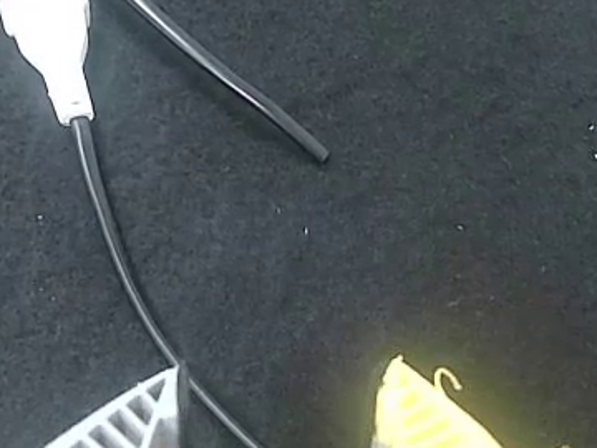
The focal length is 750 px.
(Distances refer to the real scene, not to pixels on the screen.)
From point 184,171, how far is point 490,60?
105mm

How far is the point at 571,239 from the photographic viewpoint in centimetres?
21.8

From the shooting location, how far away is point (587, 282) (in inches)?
8.38

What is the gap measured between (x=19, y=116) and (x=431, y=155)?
11.5 cm

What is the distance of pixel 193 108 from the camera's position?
213 mm

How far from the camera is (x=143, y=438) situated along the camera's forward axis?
0.106 meters

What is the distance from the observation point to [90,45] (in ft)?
0.707

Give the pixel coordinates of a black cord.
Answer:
[126, 284]

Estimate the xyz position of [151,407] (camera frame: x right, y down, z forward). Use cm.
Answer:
(-2.3, 2.8, 11.3)

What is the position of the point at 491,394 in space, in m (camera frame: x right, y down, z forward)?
(0.049, 0.043, 0.192)

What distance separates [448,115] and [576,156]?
1.59 inches

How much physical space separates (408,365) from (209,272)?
0.183ft

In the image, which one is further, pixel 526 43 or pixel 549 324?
pixel 526 43

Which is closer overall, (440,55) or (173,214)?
(173,214)

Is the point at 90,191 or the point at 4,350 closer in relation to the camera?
the point at 4,350

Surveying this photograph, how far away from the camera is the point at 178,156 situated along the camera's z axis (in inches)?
8.07

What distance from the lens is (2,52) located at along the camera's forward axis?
208 millimetres

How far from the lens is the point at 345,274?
199mm
